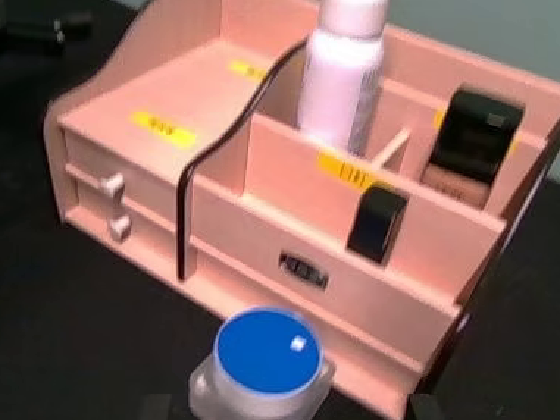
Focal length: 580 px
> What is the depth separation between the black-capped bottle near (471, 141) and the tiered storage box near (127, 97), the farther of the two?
Approx. 3.3in.
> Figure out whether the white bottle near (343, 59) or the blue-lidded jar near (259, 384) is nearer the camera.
The blue-lidded jar.
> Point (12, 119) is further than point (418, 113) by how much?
Approx. 5.7in.
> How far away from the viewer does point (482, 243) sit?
Approx. 12.1in.
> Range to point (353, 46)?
Approx. 12.2in.
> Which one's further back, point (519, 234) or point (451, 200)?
Point (519, 234).
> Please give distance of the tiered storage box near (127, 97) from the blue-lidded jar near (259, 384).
Approx. 8.8in.
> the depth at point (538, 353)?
Approx. 14.6in.
